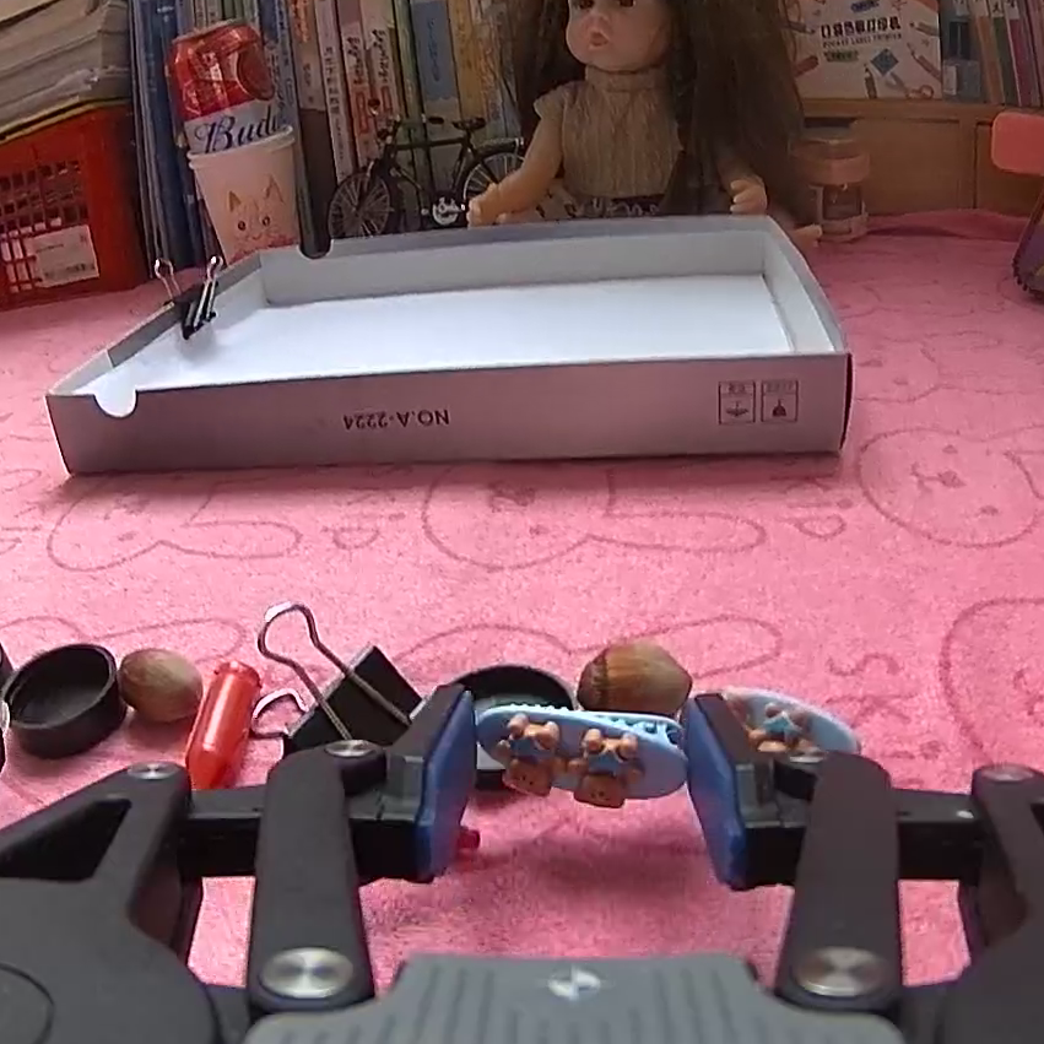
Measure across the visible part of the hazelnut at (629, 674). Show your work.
Physical span ≈ 2.3 cm
Opposite edges: (583, 670), (692, 681)
Span in the image = √((692 − 583)² + (681 − 670)²) = 110 px
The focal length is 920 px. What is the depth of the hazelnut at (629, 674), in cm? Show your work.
Depth = focal length × physical span ÷ span in the image = 920 × 2.3 ÷ 110 = 19.2 cm
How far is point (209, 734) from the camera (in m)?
0.187
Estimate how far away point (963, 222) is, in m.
0.587
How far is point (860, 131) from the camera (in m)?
0.583
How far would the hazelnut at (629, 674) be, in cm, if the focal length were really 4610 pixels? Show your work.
Depth = focal length × physical span ÷ span in the image = 4610 × 2.3 ÷ 110 = 96.4 cm
